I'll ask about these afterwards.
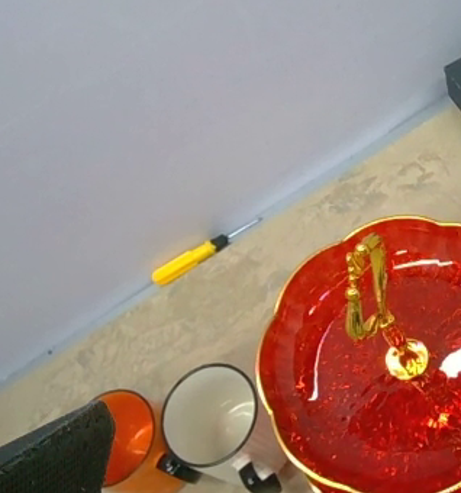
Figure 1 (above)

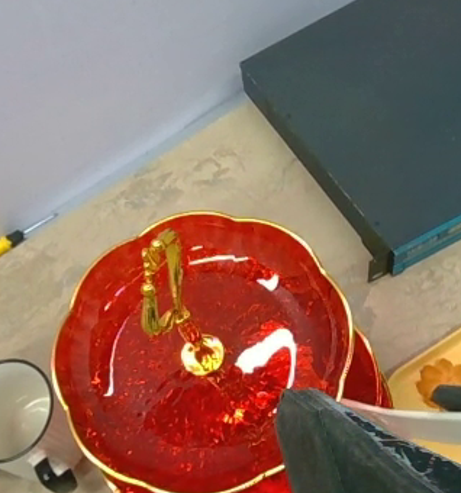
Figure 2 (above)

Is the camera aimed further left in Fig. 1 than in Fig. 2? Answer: yes
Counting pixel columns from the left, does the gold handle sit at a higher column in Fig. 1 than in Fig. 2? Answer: yes
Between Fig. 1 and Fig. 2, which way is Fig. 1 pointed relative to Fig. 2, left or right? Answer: left
